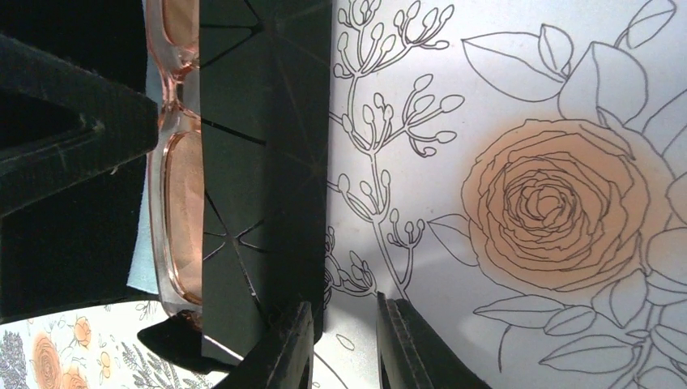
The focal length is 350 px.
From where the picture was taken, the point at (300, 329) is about 7.7 centimeters away.
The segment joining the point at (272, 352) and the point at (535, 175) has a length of 6.8 centimeters.
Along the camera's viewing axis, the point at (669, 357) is 6.8 centimeters out.
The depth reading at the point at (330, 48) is 10.2 centimeters.
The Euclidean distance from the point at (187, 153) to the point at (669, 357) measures 12.4 centimeters.
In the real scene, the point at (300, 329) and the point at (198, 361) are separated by 4.1 centimeters, point to point.
